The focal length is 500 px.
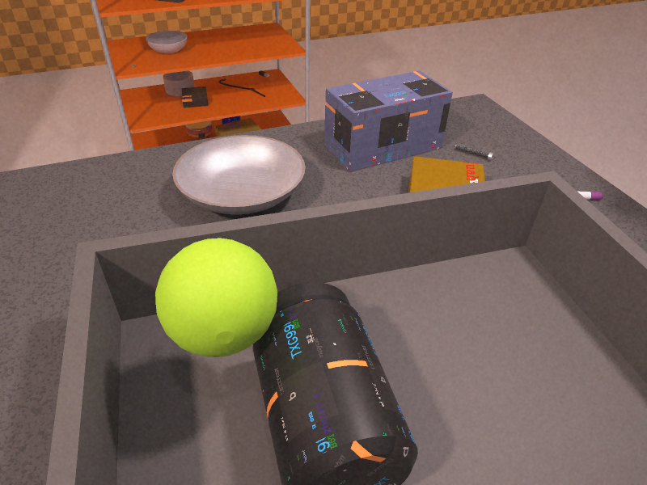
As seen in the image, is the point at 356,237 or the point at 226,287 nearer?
the point at 226,287

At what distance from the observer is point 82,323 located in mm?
291

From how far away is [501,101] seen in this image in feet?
7.59

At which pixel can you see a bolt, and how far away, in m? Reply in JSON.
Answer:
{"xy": [475, 152], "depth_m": 0.583}

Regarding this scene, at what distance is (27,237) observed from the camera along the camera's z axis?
460 mm

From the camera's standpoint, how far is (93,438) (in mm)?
262

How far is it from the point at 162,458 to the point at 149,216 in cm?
25.1

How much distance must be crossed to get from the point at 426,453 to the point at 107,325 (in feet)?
0.74

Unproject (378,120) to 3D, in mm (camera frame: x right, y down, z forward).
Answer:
(58, -128, 527)

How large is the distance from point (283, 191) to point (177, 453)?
0.907ft

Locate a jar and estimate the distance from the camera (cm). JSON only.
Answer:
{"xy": [329, 394], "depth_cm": 25.8}

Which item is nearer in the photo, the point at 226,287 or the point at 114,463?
the point at 226,287

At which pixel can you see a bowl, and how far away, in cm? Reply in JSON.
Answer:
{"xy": [238, 174], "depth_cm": 53.9}

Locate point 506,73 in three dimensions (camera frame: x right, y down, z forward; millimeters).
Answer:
(938, -867, 2564)

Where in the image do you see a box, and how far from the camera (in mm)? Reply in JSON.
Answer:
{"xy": [385, 119], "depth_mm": 531}

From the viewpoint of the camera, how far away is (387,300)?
1.337ft

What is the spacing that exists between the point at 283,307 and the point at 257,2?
1.21 metres

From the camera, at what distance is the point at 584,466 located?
0.31 m

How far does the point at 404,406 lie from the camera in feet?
1.10

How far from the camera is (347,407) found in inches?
9.93

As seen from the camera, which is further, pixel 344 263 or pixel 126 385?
pixel 344 263
